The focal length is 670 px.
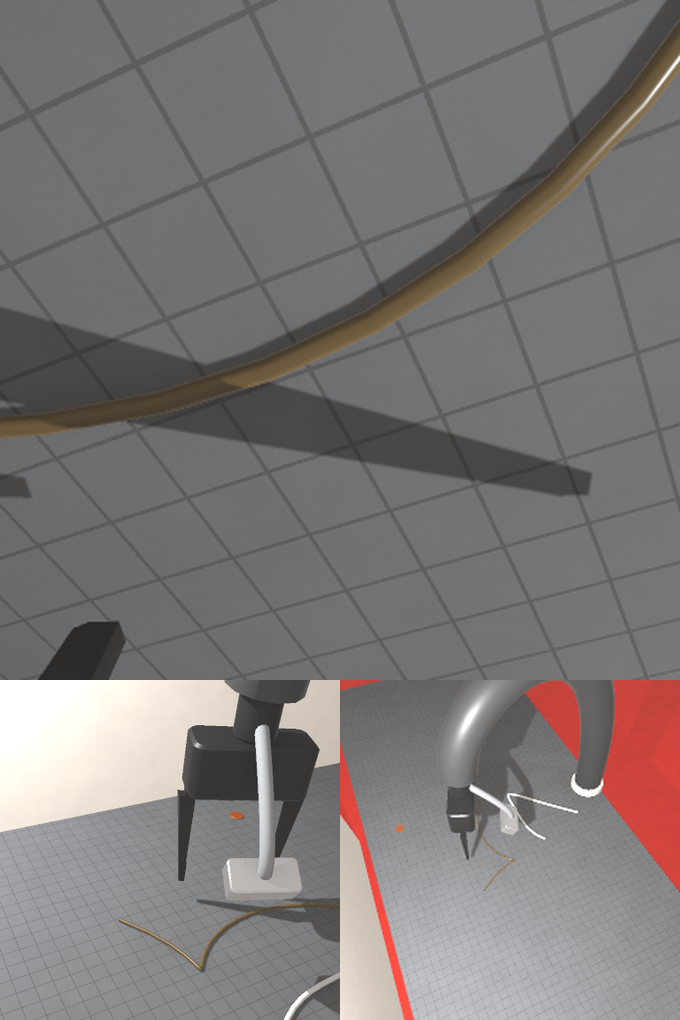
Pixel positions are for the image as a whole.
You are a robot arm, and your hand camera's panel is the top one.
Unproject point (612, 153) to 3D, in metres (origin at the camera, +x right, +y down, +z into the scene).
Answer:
(0.040, -0.027, 0.094)

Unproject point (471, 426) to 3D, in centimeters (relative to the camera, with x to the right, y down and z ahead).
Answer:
(2.4, 1.6, 12.1)

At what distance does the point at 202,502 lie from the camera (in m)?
0.14

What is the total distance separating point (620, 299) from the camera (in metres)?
0.10

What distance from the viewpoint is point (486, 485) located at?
0.418 ft

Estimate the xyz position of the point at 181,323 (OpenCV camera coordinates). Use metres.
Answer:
(-0.026, -0.003, 0.116)

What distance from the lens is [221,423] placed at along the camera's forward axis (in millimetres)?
126

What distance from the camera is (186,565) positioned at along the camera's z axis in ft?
0.48

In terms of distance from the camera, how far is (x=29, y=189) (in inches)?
4.23

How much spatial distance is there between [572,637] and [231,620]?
0.08 meters

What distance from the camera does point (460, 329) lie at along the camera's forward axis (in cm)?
11.1

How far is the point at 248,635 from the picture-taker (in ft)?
0.51

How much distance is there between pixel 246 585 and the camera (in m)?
0.15
